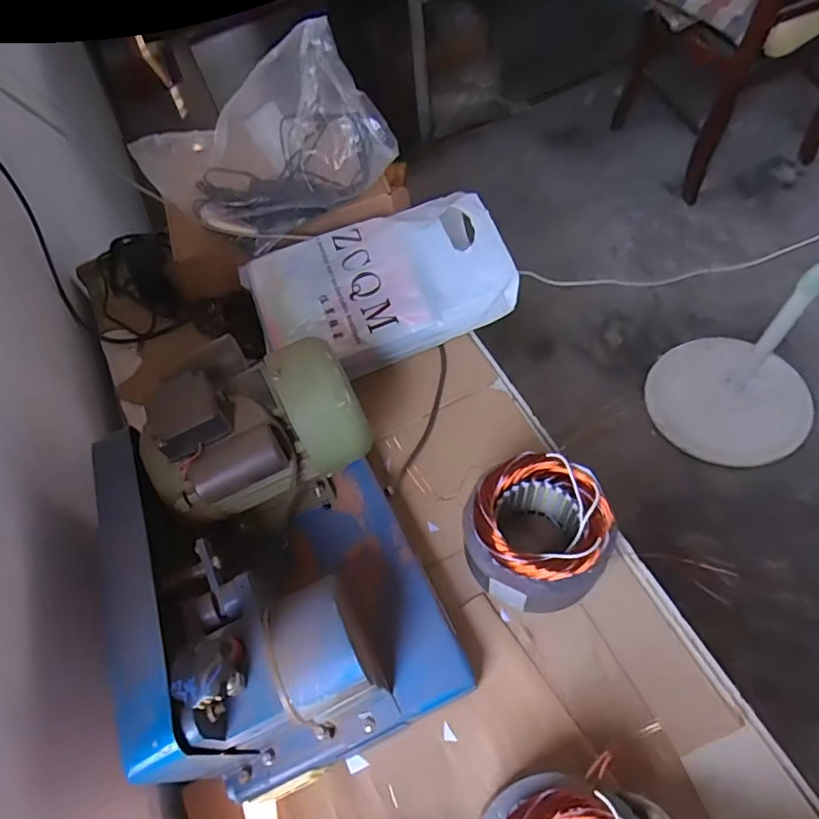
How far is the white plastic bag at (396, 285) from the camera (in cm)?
79.9
